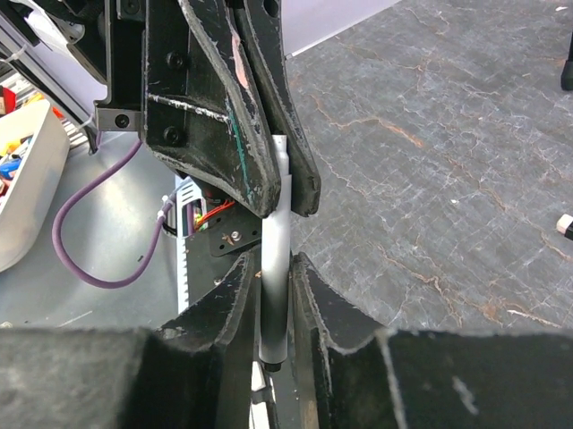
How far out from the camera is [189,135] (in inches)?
6.40

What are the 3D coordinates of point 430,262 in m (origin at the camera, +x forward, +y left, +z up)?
(0.330, -0.122, -0.041)

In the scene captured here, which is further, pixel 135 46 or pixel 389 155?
pixel 389 155

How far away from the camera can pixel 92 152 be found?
2.218 feet

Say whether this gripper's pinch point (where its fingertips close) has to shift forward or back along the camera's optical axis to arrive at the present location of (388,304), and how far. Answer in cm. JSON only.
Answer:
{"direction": "forward", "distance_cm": 17.4}

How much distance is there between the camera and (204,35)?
12.5 cm

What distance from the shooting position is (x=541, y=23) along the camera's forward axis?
0.441 meters

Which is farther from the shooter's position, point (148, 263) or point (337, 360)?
point (148, 263)

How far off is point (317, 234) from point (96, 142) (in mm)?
494

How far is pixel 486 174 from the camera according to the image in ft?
1.175

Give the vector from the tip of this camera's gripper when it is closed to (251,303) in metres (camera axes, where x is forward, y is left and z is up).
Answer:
(-0.044, 0.005, -0.007)

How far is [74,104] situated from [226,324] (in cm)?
71.7

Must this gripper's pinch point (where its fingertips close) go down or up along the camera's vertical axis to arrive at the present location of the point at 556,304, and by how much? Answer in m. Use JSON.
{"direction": "down", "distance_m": 0.047}

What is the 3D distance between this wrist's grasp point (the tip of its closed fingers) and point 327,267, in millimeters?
224

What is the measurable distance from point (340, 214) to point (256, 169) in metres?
0.287

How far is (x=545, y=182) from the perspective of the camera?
332 millimetres

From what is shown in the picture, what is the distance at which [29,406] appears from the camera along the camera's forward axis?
3.0 centimetres

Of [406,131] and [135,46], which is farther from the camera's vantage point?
[406,131]

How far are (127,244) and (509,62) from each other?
500 millimetres

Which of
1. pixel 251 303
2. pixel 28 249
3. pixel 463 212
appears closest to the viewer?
pixel 251 303

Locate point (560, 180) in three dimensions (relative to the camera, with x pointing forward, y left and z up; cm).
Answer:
(32.8, -23.1, 2.9)

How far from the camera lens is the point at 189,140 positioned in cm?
16.3

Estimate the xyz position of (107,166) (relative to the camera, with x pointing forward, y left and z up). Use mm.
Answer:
(629, 294, 79)

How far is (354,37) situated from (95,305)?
50.9 cm

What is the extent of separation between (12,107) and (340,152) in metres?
0.841

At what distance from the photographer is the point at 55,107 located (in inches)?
25.97

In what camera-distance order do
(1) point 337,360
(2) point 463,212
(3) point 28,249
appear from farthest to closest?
(3) point 28,249, (2) point 463,212, (1) point 337,360
